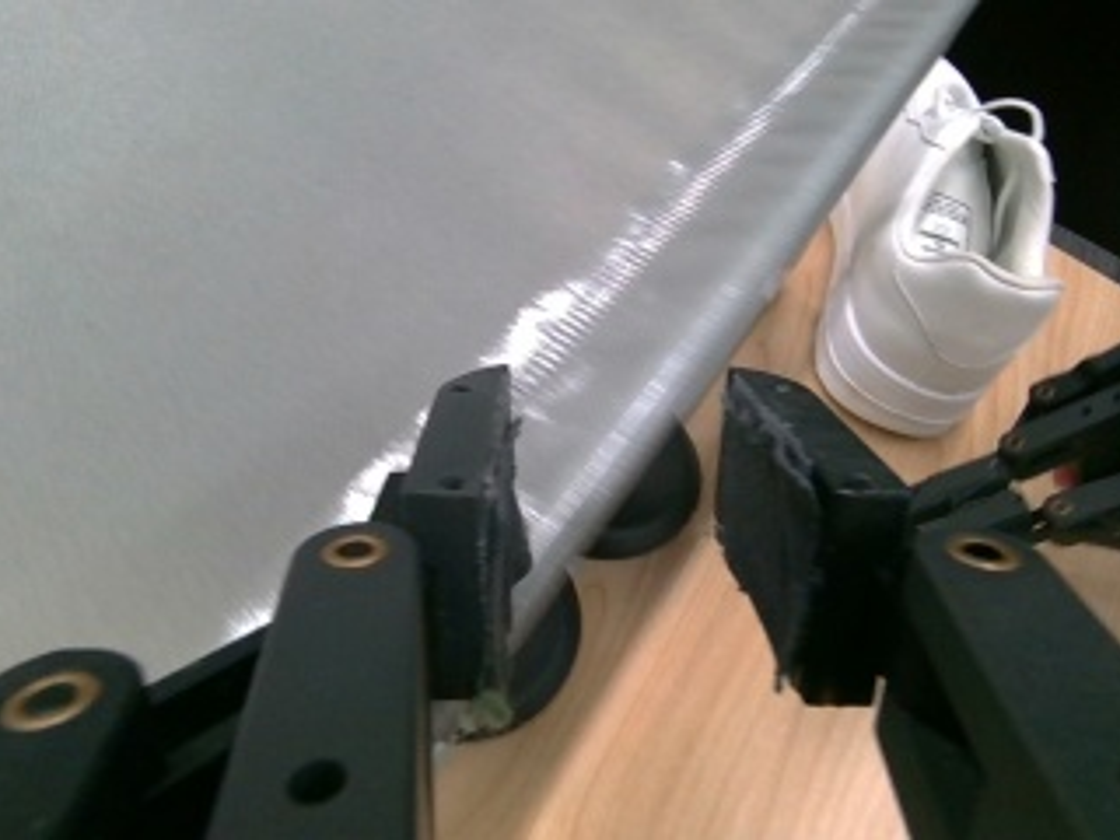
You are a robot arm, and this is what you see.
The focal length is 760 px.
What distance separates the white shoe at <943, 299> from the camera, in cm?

That's 32.6 cm.

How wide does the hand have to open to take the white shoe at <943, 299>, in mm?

I'd say 94 mm.

